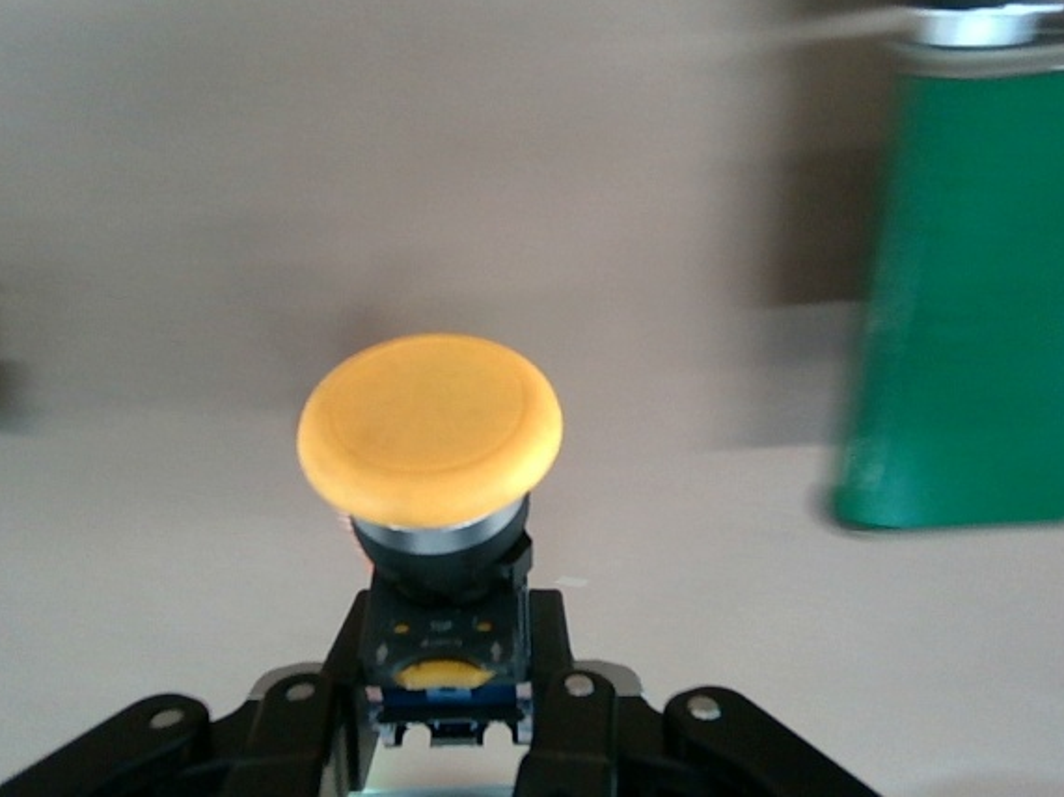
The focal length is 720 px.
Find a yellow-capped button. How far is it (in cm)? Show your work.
Location: (431, 429)
Edges: (299, 431), (561, 431)
Size in the image = 561 − 299 = 262 px
Actual size ≈ 4.1 cm
Distance = focal length × actual size / size in the image = 720 × 4.1 / 262 = 11.3 cm
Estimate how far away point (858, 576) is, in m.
0.36
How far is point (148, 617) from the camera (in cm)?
38.3
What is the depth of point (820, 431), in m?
0.31
